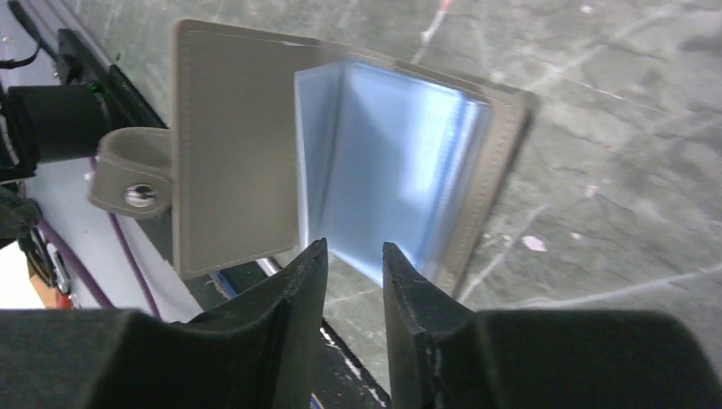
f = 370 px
Tell me which of the point at (32, 188) and the point at (126, 25) is more distant from the lens.
the point at (32, 188)
Camera distance of the point at (535, 65)?
5.0 inches
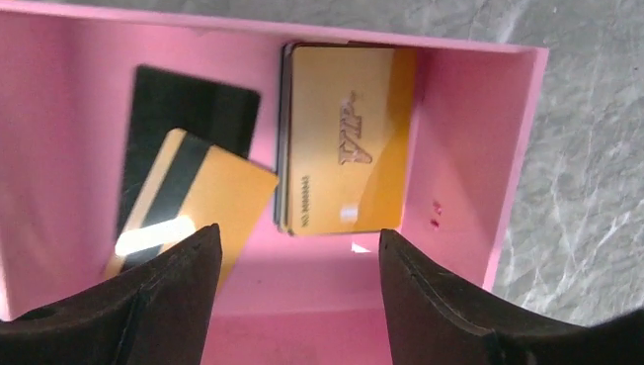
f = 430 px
Tell me which of the point at (478, 28) and the point at (9, 230) is more distant from the lens.
the point at (478, 28)
Camera distance of the point at (23, 162)?
5.4 inches
